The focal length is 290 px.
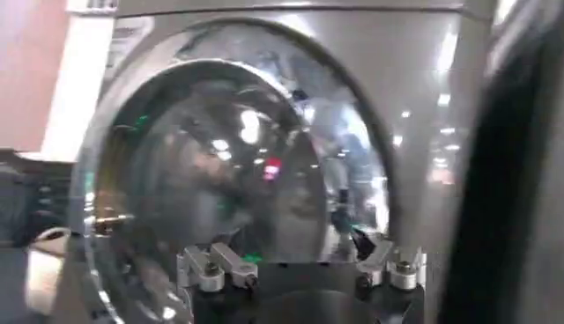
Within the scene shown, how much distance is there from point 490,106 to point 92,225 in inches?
18.05

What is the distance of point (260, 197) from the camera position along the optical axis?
275 millimetres

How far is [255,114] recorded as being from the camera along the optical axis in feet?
0.901

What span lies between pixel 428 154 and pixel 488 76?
0.110 metres

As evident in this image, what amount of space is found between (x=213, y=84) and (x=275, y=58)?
0.067 meters

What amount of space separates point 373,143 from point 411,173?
0.204ft

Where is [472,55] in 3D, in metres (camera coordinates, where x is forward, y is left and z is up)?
(0.307, -0.199, 0.120)

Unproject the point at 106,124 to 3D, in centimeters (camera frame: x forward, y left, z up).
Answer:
(29.3, 18.1, 4.4)

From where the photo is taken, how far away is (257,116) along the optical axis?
10.79 inches

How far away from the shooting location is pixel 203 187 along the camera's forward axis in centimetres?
30.0

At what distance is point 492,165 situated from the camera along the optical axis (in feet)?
1.038

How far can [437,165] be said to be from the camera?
0.999 ft

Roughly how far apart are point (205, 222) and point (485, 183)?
30.3cm

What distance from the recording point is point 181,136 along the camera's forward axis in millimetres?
309

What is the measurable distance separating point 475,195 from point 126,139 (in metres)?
0.382

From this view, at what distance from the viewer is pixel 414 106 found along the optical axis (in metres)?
0.310

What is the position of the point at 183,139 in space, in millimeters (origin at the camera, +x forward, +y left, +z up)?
(309, 108, 30)

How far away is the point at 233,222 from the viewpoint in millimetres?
285
